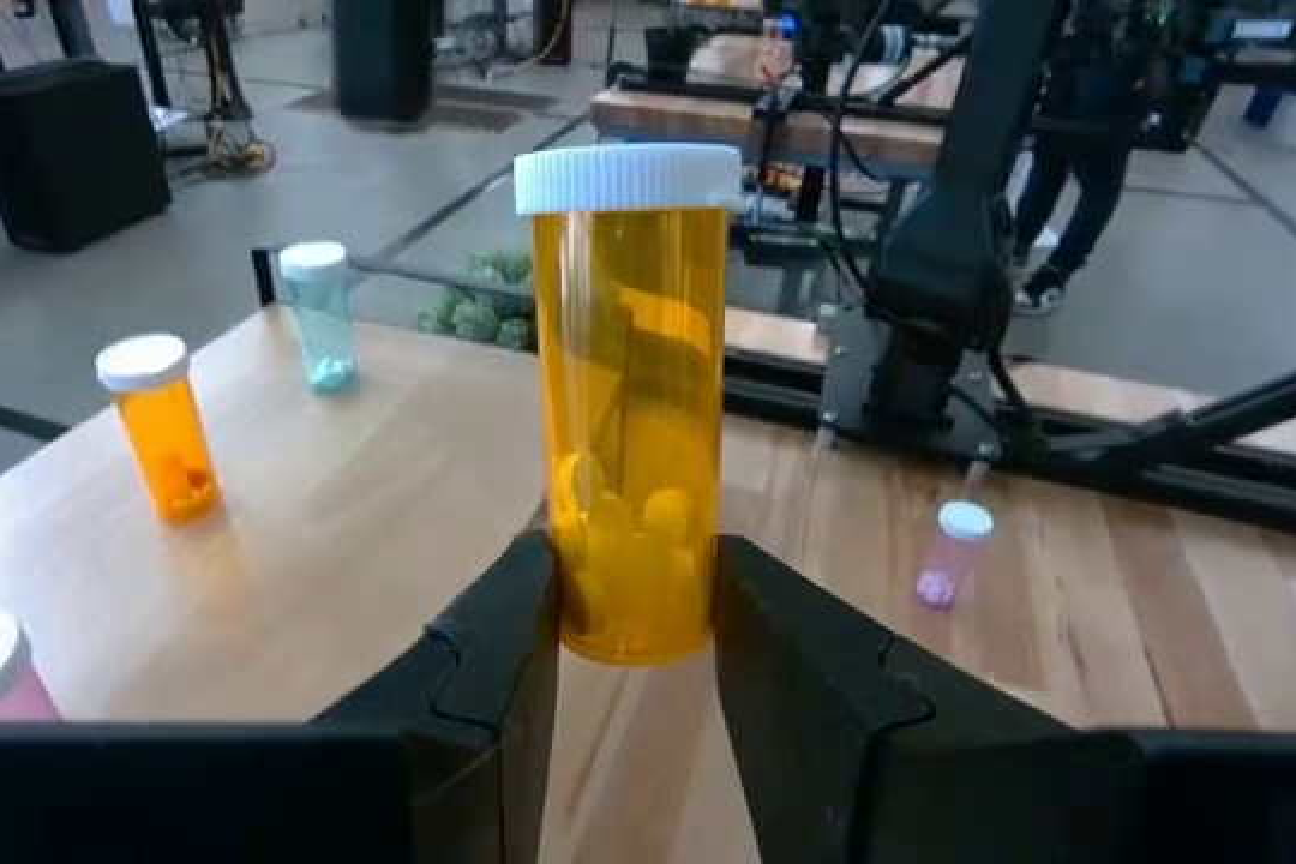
Operator: Tell me the actual length of the white cap at [630, 178]. Measure in cm.
Robot: 2.6 cm
